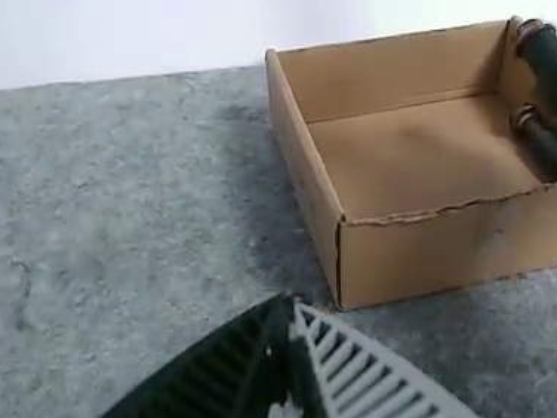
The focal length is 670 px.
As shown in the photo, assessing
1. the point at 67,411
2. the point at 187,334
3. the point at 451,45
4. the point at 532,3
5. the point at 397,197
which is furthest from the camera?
the point at 532,3

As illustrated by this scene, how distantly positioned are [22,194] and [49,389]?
0.134 m

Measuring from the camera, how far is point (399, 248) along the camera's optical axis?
0.841 ft

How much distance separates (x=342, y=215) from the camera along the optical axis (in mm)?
246

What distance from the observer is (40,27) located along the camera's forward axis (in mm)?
437

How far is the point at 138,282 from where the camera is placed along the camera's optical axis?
301 mm

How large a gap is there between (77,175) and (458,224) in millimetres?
214

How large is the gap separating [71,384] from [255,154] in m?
0.163

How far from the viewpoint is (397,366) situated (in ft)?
0.359

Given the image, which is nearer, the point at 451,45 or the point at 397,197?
the point at 397,197

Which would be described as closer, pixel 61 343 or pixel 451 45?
pixel 61 343

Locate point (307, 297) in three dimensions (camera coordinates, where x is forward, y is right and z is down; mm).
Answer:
(285, 12, 38)

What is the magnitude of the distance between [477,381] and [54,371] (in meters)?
0.161

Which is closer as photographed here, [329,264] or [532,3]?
[329,264]

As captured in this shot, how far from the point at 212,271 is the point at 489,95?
0.682 feet

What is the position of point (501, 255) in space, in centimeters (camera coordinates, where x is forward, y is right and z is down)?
(27.3, 9.3, 1.9)

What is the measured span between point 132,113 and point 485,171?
0.708ft

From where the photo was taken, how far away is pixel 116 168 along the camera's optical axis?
373mm

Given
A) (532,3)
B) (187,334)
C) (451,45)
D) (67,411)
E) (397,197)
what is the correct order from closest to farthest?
(67,411)
(187,334)
(397,197)
(451,45)
(532,3)

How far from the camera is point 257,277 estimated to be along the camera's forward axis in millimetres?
296

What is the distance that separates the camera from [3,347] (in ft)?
0.910

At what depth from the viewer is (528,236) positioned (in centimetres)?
26.8

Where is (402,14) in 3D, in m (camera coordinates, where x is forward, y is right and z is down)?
(0.448, 0.084, -0.132)
